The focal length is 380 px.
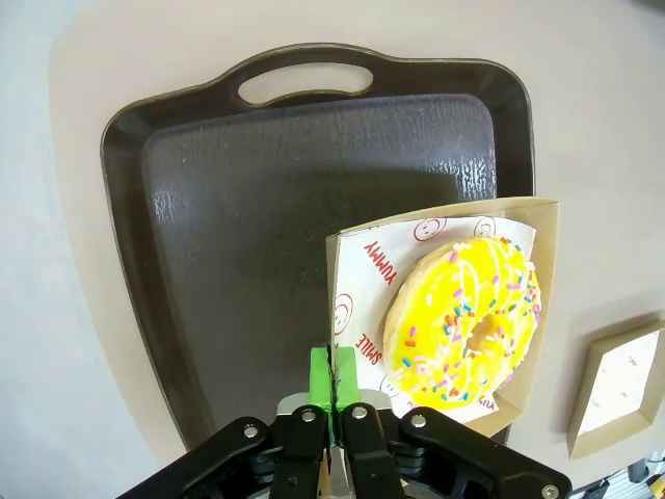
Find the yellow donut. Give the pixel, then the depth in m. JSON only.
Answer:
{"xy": [464, 317], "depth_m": 0.159}

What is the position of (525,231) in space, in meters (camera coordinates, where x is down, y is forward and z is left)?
(-0.012, 0.176, -0.100)

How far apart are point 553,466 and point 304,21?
19.83 inches

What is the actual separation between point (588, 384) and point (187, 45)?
439 mm

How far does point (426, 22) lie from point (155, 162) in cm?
21.3

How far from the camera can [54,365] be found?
11.86 inches

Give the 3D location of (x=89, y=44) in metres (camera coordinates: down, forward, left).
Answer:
(-0.165, 0.218, 0.189)

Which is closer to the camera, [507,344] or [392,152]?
[507,344]

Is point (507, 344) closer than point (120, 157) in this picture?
Yes

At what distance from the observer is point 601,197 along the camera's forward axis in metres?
0.25

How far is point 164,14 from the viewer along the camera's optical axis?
0.702ft

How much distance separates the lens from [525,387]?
199 millimetres

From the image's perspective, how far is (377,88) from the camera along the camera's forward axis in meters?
0.22

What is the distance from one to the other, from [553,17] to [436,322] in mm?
250

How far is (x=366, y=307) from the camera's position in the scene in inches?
6.14

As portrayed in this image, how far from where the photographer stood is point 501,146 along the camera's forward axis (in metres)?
0.23

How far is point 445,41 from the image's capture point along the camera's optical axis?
0.22m

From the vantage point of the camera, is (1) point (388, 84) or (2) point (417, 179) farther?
(2) point (417, 179)
